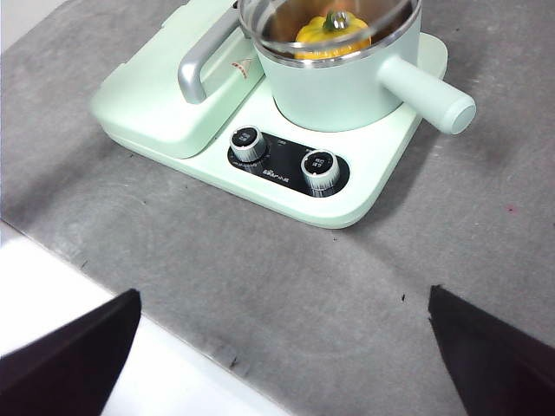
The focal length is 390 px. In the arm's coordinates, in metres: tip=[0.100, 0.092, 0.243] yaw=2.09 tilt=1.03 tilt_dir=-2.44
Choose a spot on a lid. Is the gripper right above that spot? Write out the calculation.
Lid: at (345, 23)
Where the gripper would land: (370, 415)
Error right in the picture ≈ 0.031 m (measured parallel to the ground, though from here the point appears left of the landing spot)
Error up in the picture ≈ 0.320 m
Picture right, in the arm's axes = (cos(yaw), sin(yaw)) = (cos(2.09), sin(2.09)) = (-0.496, 0.868)
Picture up, in the arm's axes = (-sin(yaw), cos(yaw)) = (-0.868, -0.496)
Move = error right × picture right + error up × picture up = 0.031 × (-0.496, 0.868) + 0.320 × (-0.868, -0.496) = (-0.293, -0.132) m
Target = tip + move = (0.100, 0.092) + (-0.293, -0.132) = (-0.193, -0.040) m
Distance to move = √((-0.293)² + (-0.132)²) = 0.321 m
Lined up (within 0.02 m)? 0.321 ≥ 0.02, so no
